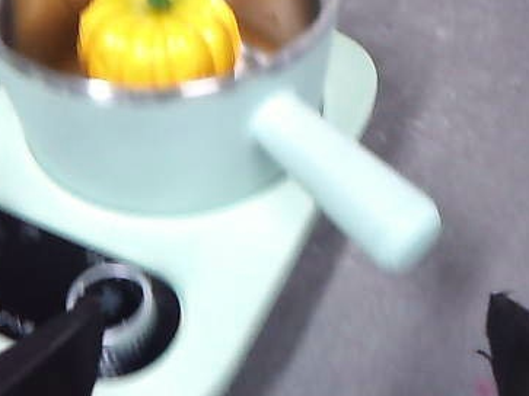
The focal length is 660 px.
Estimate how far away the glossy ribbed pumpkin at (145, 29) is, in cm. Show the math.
Real span ≈ 7.7 cm
Edge pixels: (79, 29), (238, 29)
Span in pixels = 238 − 79 = 159 px
Depth = focal length × real span / span in pixels = 660 × 7.7 / 159 = 32.0 cm
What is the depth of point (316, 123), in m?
0.262
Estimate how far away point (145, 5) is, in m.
0.322
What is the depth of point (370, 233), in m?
0.236
